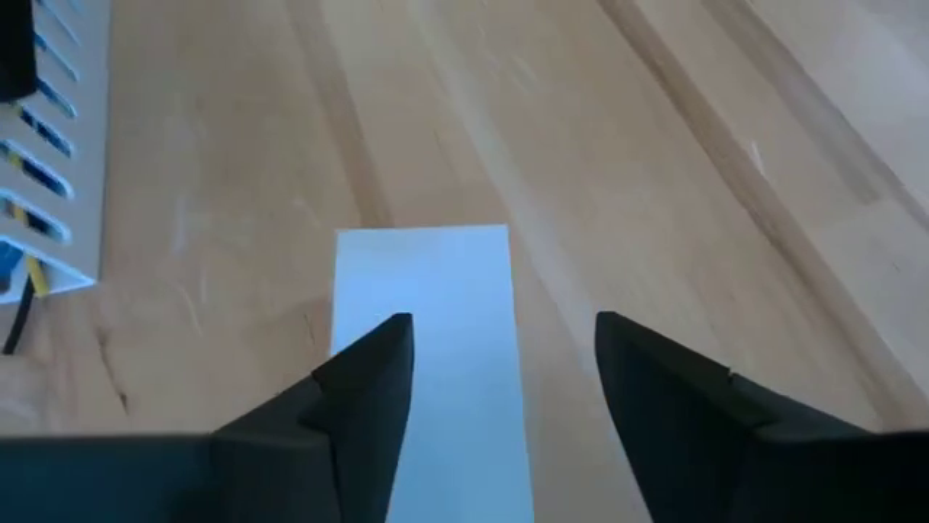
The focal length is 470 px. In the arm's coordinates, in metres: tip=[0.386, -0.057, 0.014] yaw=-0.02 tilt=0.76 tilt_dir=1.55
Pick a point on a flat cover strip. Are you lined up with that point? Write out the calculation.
Flat cover strip: pixel (428, 314)
Going straight down, the gripper lands at: (499, 363)
Error right in the picture ~ -0.020 m
Error up in the picture ~ 0.014 m
Picture right, in the arm's axes = (cos(yaw), sin(yaw)) = (cos(-0.02), sin(-0.02)) = (1.000, -0.020)
Picture up, in the arm's axes = (-sin(yaw), cos(yaw)) = (0.020, 1.000)
Move = error right * picture right + error up * picture up = -0.020 * (1.000, -0.020) + 0.014 * (0.020, 1.000) = (-0.020, 0.014) m
Goal = tip + move = (0.386, -0.057) + (-0.020, 0.014) = (0.366, -0.043) m
Distance to move = sqrt((-0.020)**2 + 0.014**2) = 0.024 m
Lined up (within 0.02 m)? 0.024 >= 0.02, so no
